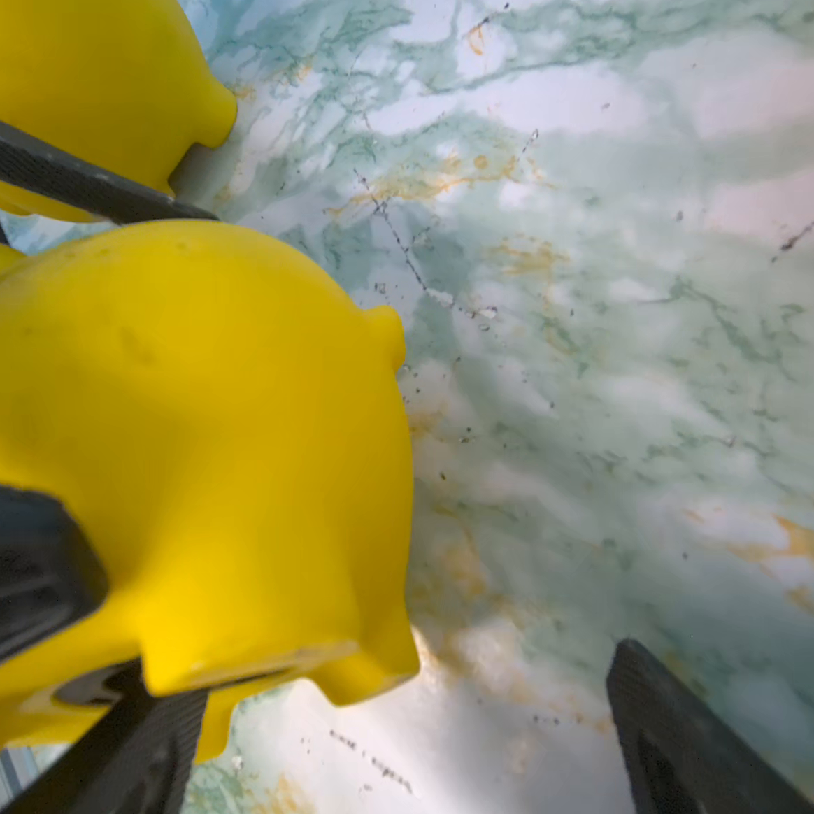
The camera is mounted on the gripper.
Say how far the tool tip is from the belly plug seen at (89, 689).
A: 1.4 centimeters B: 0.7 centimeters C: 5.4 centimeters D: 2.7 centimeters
C: 5.4 centimeters

